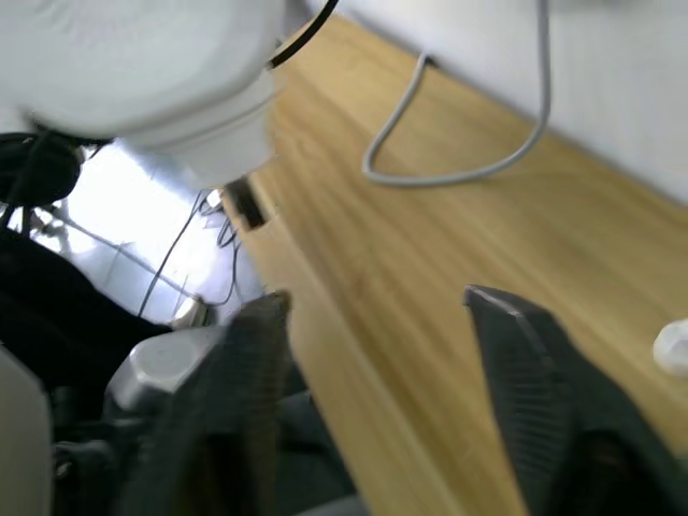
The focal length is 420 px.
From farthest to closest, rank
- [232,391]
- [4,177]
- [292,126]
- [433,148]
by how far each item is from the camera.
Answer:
[292,126] → [433,148] → [4,177] → [232,391]

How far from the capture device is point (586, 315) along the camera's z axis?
273 millimetres

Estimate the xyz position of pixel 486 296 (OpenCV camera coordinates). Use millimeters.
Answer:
(31, 9, 93)

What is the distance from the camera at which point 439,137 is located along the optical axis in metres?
0.416

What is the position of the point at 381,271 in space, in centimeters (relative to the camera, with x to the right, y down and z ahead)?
(3.2, 1.4, 36.4)

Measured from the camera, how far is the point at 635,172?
0.986 ft

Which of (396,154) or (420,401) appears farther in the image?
(396,154)

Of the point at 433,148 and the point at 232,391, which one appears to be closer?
the point at 232,391

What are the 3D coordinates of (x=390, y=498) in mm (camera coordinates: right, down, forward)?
(30, 158, 271)

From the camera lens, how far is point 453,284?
32.7 cm

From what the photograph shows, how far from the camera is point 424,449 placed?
277 mm

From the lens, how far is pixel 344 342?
1.130ft

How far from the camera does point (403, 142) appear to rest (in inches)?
17.14

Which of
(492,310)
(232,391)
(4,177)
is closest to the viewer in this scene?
(232,391)

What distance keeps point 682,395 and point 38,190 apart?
1.342 ft

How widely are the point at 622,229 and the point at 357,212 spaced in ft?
0.724

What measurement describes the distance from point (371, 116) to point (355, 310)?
24.1 centimetres

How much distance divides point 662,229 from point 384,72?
13.92 inches

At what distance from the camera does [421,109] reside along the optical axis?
45.0 centimetres

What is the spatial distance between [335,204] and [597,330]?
0.847 feet

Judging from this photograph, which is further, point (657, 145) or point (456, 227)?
point (456, 227)

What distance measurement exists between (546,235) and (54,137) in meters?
0.346

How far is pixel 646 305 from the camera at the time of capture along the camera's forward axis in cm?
26.1
